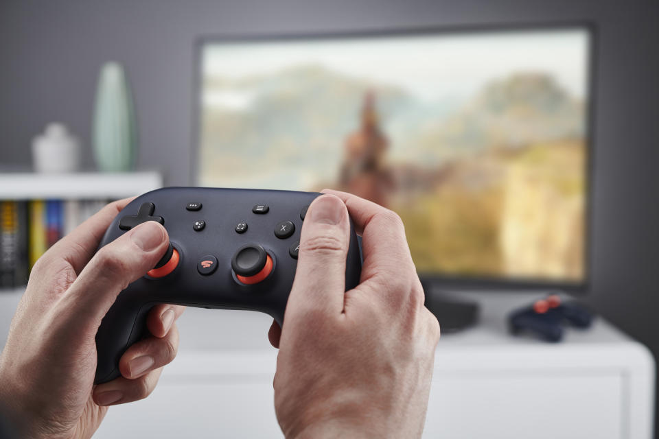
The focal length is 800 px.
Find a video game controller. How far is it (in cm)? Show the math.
Pixel: (211, 259)
Opposite edges: (98, 329), (351, 222)
Span in pixels = sqrt((351 - 98)^2 + (329 - 222)^2) = 275 px
Actual span: about 15.9 cm
Distance = focal length * actual span / span in pixels = 800 * 15.9 / 275 = 46.3 cm
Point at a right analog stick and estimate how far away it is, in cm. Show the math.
Pixel: (251, 264)
Opposite edges: (231, 266), (272, 262)
Span in pixels = sqrt((272 - 231)^2 + (266 - 262)^2) = 41 px
Actual span: about 2.3 cm
Distance = focal length * actual span / span in pixels = 800 * 2.3 / 41 = 44.9 cm
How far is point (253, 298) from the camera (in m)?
0.452
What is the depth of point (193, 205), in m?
0.477
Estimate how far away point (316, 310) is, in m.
0.414
